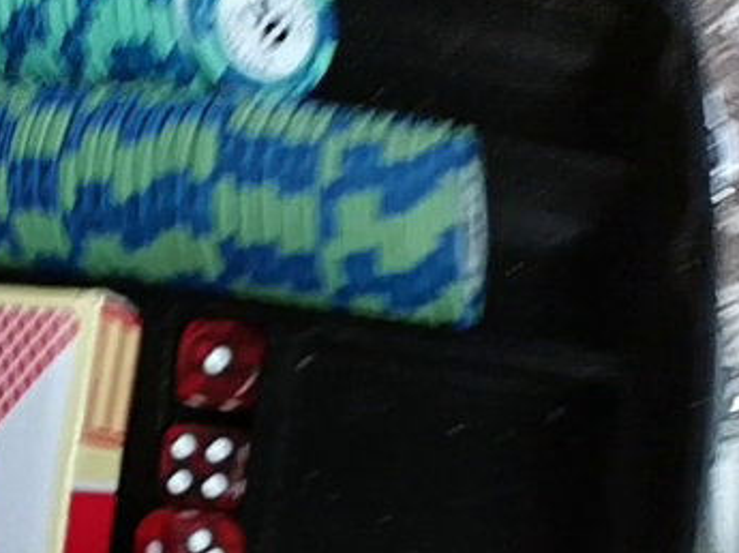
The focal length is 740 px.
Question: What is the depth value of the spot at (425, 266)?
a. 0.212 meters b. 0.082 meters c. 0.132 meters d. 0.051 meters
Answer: c. 0.132 meters

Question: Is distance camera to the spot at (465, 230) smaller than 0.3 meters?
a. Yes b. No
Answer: a. Yes

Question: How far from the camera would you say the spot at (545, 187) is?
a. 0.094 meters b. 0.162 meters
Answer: b. 0.162 meters

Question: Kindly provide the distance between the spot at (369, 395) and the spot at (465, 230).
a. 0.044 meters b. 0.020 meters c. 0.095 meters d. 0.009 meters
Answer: a. 0.044 meters

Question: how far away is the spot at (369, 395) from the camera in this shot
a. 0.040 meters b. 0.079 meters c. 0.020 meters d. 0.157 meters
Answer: d. 0.157 meters

